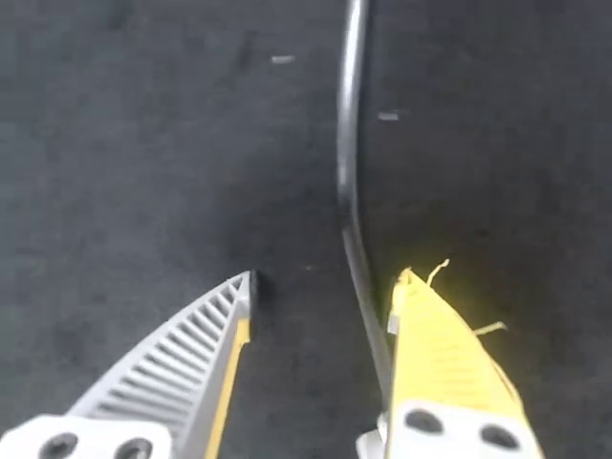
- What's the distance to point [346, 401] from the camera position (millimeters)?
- around 139 mm
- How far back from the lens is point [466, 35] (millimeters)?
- around 107 mm
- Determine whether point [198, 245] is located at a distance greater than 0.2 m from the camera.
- no
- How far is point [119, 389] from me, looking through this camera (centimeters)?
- around 8.6 cm
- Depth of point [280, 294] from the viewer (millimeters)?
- around 127 mm
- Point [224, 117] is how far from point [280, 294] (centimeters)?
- around 5.2 cm
